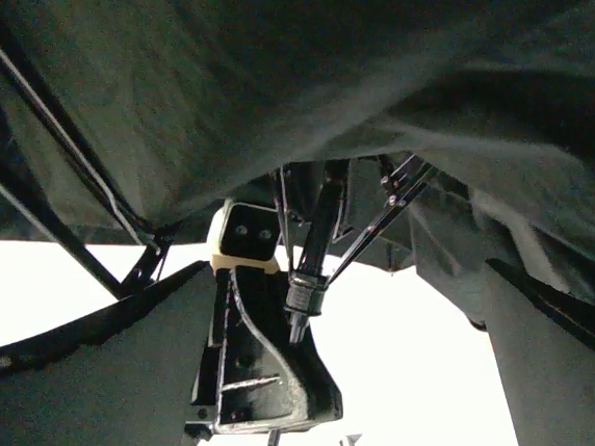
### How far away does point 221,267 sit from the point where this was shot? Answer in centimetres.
30.2 centimetres

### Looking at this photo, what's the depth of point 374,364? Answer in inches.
33.3 inches

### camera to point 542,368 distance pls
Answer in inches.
3.8 inches

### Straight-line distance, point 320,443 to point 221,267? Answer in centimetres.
69.3 centimetres

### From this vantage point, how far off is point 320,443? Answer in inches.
34.0 inches

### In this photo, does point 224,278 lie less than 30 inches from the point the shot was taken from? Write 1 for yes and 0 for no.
1

